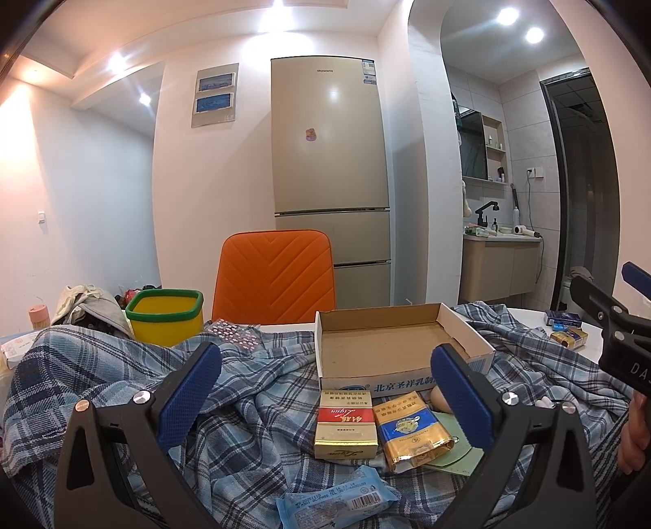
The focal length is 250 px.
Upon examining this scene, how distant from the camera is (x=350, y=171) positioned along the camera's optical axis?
1037 mm

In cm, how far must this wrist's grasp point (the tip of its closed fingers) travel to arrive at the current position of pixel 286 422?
15.1

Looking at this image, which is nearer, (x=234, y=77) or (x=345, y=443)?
(x=345, y=443)

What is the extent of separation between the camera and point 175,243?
1.485 m

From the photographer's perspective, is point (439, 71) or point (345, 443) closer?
point (345, 443)

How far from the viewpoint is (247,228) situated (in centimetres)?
152.8

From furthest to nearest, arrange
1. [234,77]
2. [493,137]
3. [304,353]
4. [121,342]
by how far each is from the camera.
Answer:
[493,137]
[234,77]
[304,353]
[121,342]

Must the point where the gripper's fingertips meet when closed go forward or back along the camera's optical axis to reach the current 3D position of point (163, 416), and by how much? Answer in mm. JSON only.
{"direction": "back", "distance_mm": 75}

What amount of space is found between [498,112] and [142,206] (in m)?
4.206

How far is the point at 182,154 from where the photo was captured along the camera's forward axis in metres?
1.355

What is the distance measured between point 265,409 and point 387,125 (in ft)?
5.845

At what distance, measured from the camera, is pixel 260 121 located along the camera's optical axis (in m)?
1.377

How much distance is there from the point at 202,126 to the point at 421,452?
185.5 centimetres

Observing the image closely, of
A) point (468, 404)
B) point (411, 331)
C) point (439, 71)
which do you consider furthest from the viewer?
point (439, 71)

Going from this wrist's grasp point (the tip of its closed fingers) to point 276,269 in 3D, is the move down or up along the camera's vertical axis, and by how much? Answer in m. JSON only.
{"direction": "up", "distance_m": 0.040}

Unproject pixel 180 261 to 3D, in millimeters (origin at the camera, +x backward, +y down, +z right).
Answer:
(-1517, -70, -991)

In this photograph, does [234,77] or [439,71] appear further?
[234,77]

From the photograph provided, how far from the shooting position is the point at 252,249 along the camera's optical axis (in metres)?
0.706

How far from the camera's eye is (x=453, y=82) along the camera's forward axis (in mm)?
1432

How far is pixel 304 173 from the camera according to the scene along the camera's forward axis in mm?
1016

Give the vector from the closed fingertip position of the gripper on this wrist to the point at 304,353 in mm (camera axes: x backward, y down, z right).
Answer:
(-250, 94, -30)

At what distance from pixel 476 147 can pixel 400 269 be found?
3.870 feet

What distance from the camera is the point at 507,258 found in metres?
1.298

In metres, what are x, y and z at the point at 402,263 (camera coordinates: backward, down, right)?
(-1.587, -0.054, 0.511)

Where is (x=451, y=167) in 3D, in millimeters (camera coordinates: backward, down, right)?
(-1156, -568, 698)

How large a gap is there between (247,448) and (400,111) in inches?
67.47

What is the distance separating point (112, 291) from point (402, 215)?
3147 millimetres
